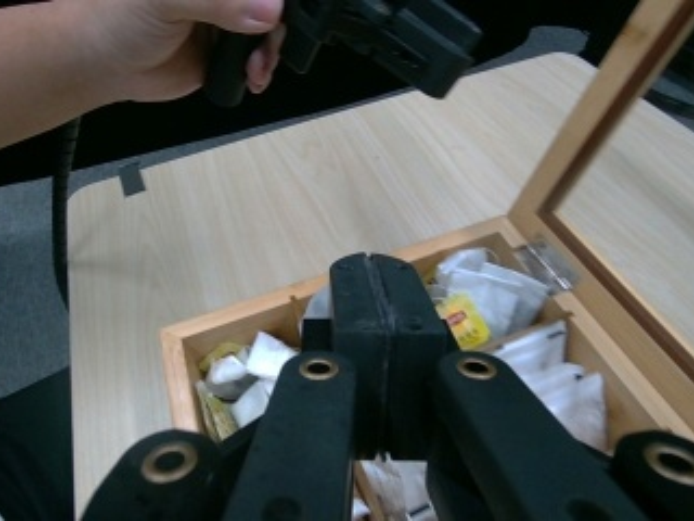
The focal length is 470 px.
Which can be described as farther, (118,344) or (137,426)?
(118,344)

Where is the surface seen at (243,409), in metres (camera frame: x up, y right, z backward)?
(-0.085, -0.059, -0.267)

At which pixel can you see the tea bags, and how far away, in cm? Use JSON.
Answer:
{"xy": [476, 311], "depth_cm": 27.8}

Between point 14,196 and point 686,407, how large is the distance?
166.4 cm

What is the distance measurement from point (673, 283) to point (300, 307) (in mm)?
287

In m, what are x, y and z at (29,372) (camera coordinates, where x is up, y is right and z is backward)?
(-0.250, -0.711, -1.016)

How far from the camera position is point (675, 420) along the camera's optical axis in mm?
227

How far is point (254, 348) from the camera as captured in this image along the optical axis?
0.873 ft

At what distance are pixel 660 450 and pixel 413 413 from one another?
35 mm

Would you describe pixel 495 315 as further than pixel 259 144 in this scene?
No

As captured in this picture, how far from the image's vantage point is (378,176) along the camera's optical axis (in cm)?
45.4

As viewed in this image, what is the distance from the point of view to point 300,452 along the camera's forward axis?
5.3 centimetres

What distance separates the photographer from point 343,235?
1.339 ft

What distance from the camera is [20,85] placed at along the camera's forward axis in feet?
0.774

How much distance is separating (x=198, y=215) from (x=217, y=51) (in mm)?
201

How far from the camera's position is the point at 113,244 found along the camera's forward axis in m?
0.411

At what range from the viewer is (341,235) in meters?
0.408

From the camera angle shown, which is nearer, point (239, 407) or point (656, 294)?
point (239, 407)
